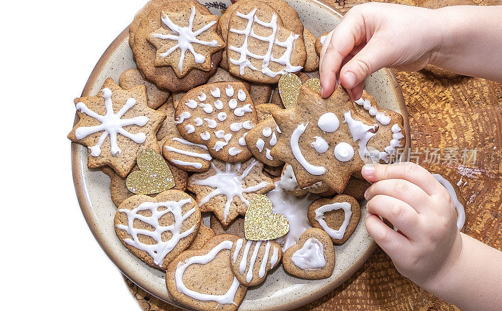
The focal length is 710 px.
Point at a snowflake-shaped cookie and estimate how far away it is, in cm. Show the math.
Pixel: (324, 139)
Edge pixels: (273, 115), (382, 150)
Apparent size = √((382 − 273)² + (150 − 115)²) = 114 px
True size ≈ 8.2 cm
Distance = focal length × true size ÷ apparent size = 710 × 8.2 ÷ 114 = 51.1 cm
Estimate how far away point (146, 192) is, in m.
0.559
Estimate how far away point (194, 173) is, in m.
0.571
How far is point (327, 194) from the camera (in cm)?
55.1
